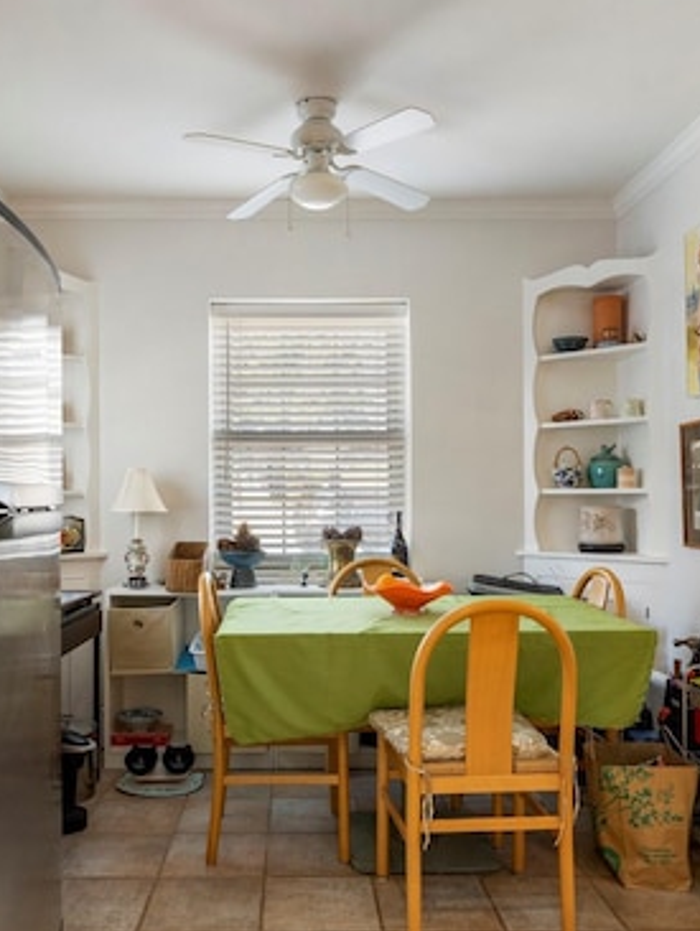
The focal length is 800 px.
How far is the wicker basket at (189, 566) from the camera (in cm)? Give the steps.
Opposite edges: (186, 540), (186, 593)
True size ~ 24.7 cm
Apparent size = 593 - 540 = 53 px
Distance from the camera = focal length * true size / apparent size = 800 * 24.7 / 53 = 372.8 cm
